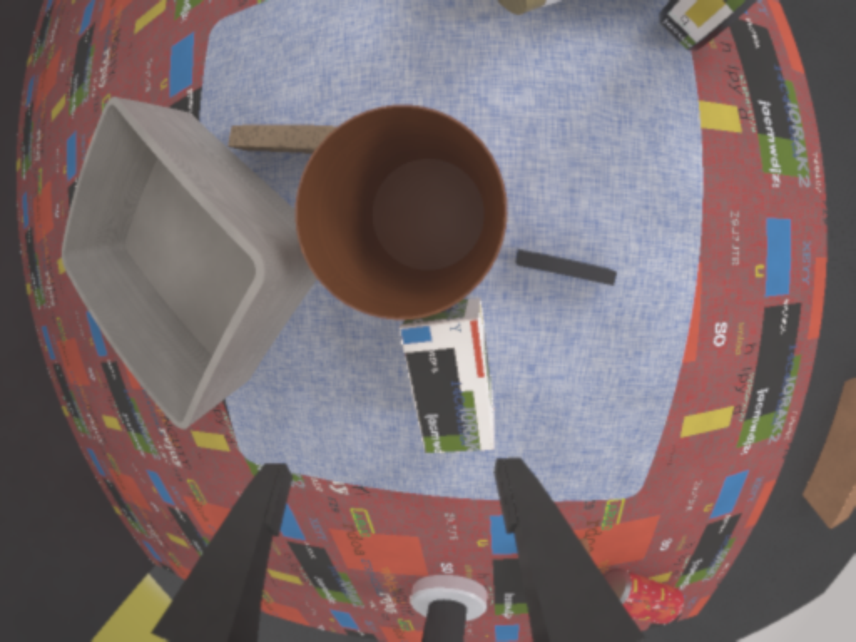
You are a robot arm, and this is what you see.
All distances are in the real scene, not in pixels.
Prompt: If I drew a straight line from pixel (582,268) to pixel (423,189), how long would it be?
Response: 11.2cm

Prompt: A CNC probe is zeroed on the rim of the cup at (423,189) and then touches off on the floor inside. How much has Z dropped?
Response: 8.5cm

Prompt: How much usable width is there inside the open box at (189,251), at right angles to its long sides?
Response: 15.2cm

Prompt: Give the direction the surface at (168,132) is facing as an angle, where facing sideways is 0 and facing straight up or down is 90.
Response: 0 deg

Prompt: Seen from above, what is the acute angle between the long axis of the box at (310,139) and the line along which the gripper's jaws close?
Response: 13 deg

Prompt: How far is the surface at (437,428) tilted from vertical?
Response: 90 deg

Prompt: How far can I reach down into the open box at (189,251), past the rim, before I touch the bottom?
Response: 7.9cm

